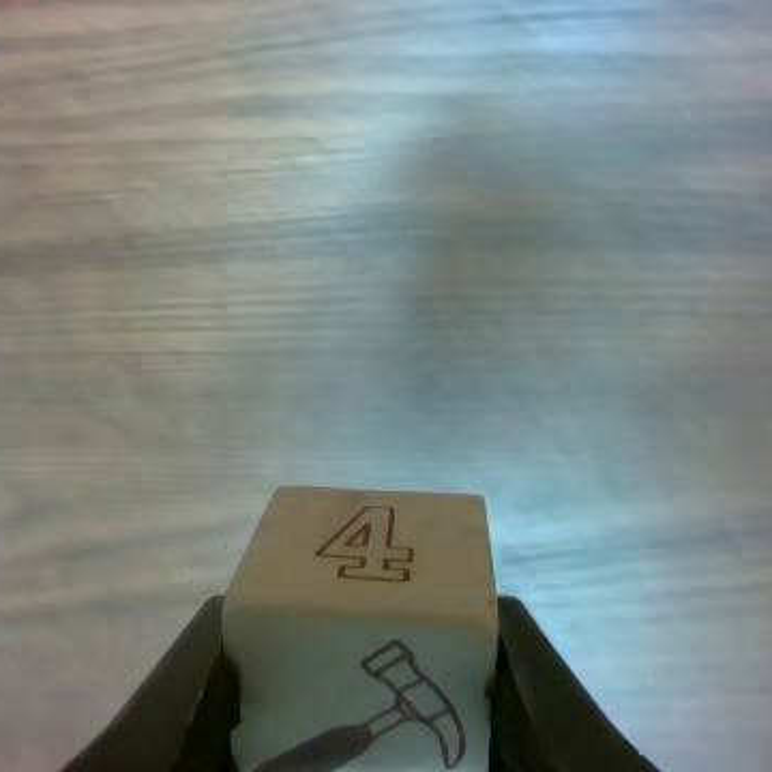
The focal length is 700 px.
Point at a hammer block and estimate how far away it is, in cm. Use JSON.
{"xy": [361, 597], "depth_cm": 8.3}
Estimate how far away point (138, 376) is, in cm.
22.5
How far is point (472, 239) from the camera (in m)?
0.194
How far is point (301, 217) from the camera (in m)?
0.201
